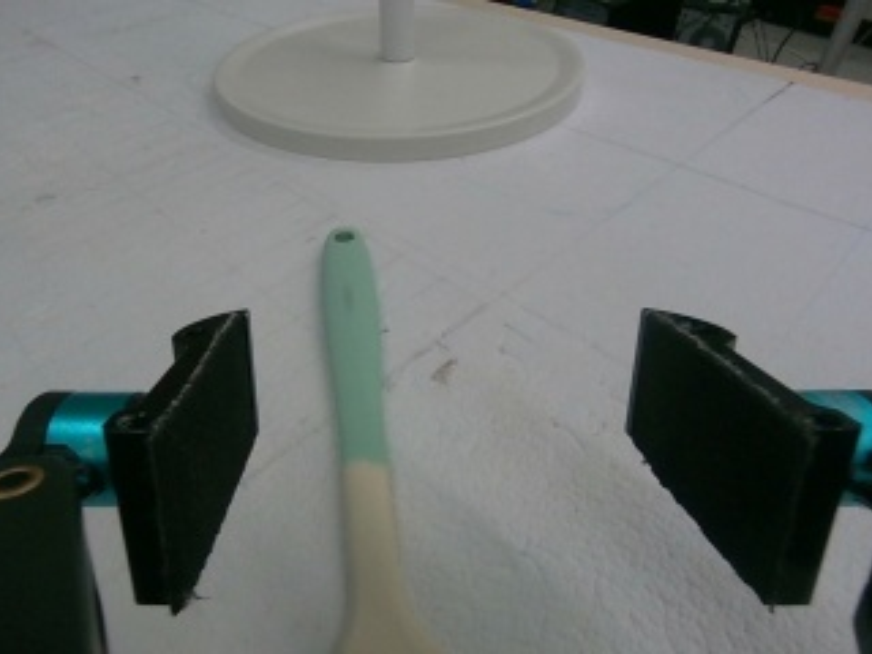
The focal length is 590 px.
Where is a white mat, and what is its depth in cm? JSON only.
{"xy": [9, 246], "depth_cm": 23.0}
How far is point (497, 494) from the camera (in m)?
0.142
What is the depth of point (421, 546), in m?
0.133
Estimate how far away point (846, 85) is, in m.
0.316
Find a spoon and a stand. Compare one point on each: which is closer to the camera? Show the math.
Spoon: at (358, 396), depth ≈ 16.3 cm
Stand: at (399, 83), depth ≈ 30.5 cm
Depths: 16.3 < 30.5
Closer to the camera: spoon
